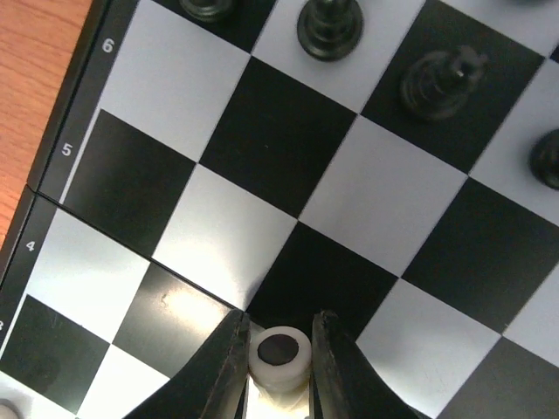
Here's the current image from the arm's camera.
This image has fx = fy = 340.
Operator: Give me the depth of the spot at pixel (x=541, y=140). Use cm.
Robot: 8.1 cm
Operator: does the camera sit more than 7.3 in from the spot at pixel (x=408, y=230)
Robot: no
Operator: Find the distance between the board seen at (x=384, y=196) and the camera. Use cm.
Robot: 8.9 cm
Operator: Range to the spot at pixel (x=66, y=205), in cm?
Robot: 10.1 cm
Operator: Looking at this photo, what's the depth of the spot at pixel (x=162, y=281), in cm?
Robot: 10.1 cm
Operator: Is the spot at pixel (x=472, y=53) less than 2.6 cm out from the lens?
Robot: no
